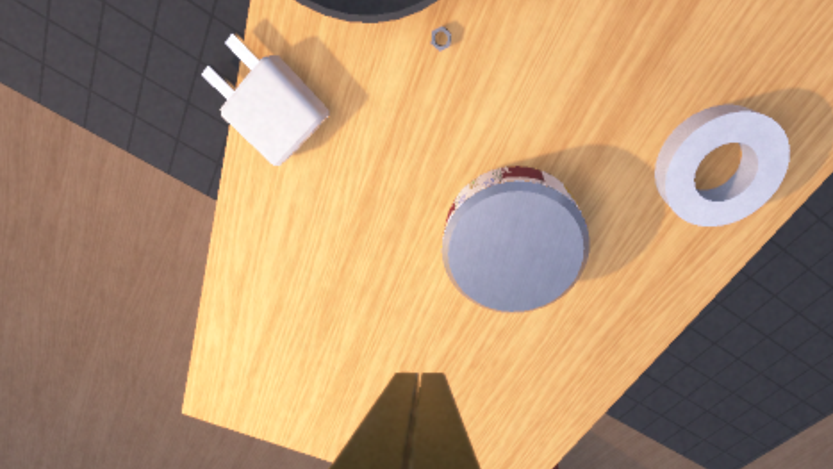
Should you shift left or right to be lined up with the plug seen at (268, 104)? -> Left.
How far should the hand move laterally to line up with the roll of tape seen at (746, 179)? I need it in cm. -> It's 16.7 cm to the right.
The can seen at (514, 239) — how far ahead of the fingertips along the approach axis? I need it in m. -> Close to 0.146 m.
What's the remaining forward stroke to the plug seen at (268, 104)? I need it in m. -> Approx. 0.165 m.
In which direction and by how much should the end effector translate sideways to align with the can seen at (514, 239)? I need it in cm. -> Close to 4.0 cm to the right.
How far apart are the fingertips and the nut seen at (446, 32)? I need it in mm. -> 190 mm away.
